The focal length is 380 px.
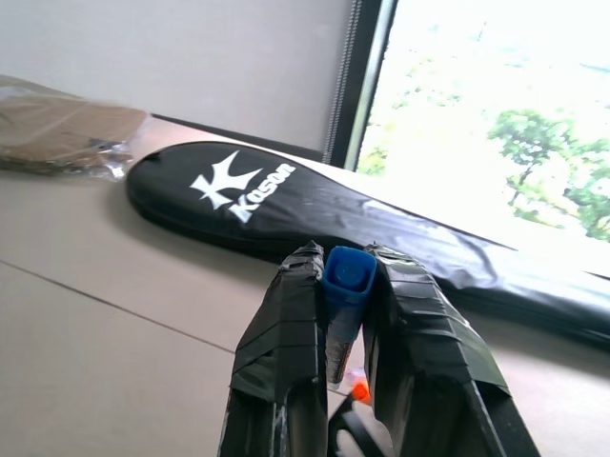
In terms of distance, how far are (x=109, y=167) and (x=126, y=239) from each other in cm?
13.6

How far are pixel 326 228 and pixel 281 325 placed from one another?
338mm

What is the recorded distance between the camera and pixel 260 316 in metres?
0.07

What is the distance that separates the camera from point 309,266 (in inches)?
3.41

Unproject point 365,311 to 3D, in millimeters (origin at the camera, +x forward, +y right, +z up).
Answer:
(84, 14, -19)

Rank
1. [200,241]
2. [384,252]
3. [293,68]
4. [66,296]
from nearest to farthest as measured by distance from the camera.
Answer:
1. [384,252]
2. [66,296]
3. [200,241]
4. [293,68]

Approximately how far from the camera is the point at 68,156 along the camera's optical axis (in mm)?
486

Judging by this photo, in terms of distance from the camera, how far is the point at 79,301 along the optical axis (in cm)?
34.4

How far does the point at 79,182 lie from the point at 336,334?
510 mm

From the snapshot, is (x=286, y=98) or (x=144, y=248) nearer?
(x=144, y=248)

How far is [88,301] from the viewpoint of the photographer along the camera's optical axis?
34.5cm

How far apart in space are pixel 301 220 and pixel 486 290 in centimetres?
19.9

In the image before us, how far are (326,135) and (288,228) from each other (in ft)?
1.61

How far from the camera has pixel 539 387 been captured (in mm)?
322

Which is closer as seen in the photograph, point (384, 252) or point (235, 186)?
point (384, 252)

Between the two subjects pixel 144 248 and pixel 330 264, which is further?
pixel 144 248

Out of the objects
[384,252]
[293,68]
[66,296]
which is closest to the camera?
[384,252]

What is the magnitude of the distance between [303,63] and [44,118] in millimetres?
468

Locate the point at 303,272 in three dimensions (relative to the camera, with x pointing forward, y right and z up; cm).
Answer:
(8.3, 0.1, -1.0)

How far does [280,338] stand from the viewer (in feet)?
0.21

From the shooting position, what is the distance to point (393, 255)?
0.292ft

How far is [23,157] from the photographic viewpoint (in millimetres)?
473

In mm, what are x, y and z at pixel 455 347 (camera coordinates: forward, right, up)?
(61, 25, -20)
